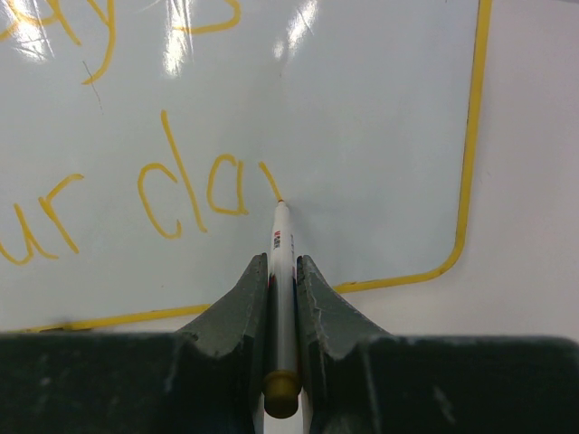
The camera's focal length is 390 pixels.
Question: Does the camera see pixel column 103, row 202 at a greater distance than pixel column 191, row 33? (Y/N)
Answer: Y.

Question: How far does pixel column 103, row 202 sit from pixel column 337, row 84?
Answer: Approx. 13.8 cm.

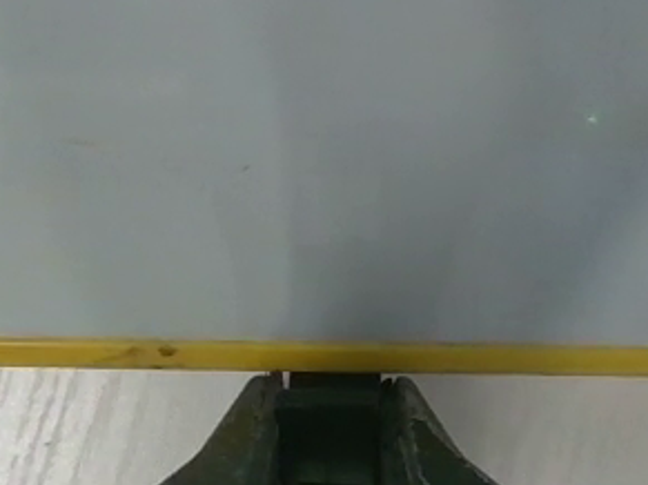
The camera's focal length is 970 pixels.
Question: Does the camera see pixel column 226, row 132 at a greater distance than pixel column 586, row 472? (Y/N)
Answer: N.

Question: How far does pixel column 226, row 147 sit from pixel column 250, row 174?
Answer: Approx. 0.5 cm.

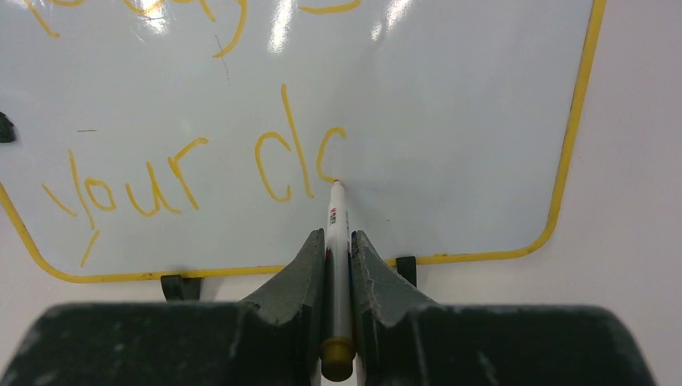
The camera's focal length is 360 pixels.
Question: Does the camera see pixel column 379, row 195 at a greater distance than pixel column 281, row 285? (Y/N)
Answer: Y.

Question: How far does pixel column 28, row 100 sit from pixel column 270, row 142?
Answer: Approx. 13.5 cm.

